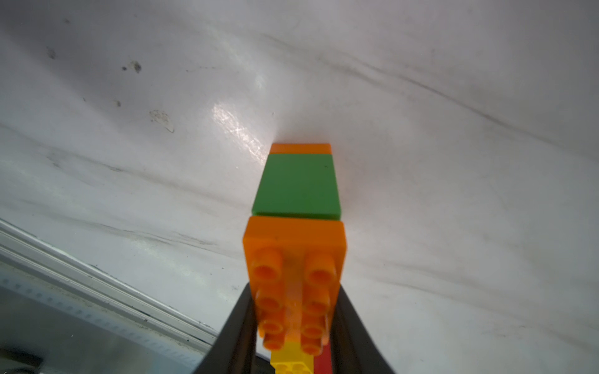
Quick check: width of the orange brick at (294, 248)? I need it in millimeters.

31 mm

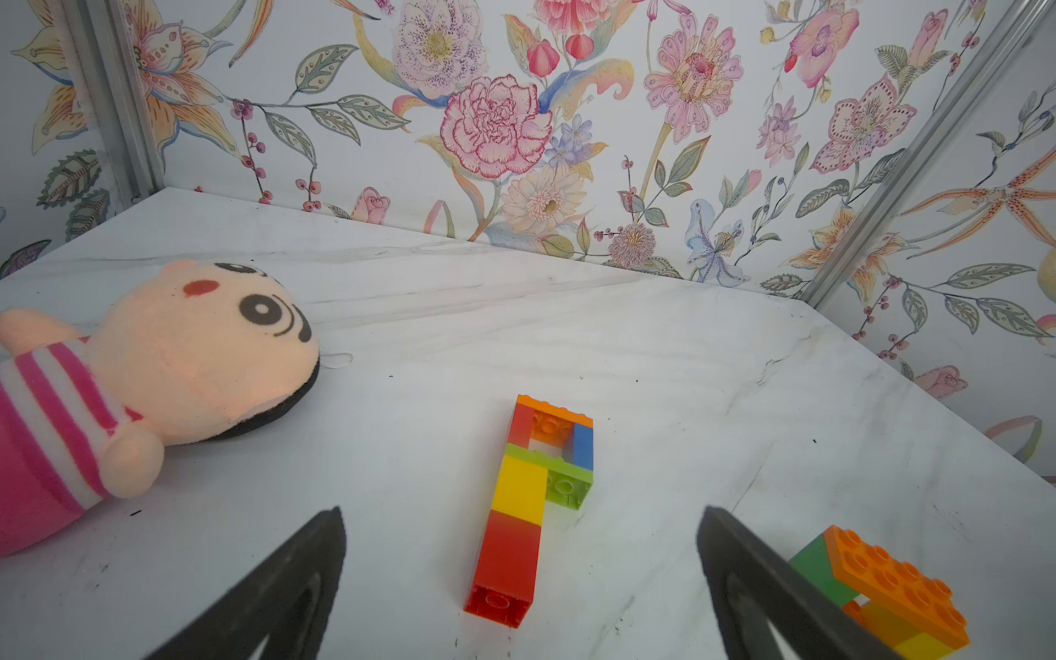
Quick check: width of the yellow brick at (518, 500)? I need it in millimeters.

31 mm

